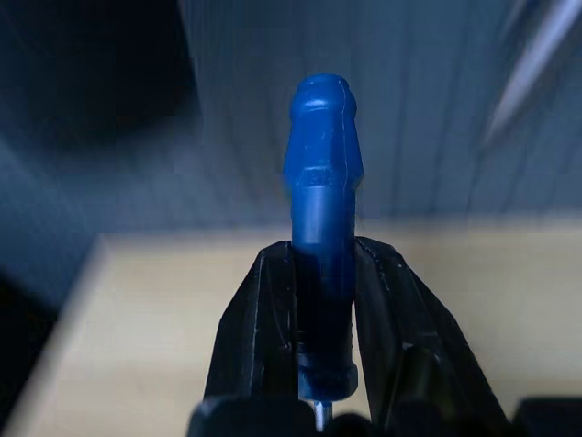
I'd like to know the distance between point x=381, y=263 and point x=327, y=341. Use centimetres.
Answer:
about 2.5 centimetres
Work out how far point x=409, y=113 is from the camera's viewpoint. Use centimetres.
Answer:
about 23.6 centimetres
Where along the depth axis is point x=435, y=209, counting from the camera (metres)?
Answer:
about 0.294 metres
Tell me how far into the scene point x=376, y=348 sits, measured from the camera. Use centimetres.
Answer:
about 7.1 centimetres
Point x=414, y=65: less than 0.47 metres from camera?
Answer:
yes
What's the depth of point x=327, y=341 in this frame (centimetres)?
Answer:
about 9.2 centimetres
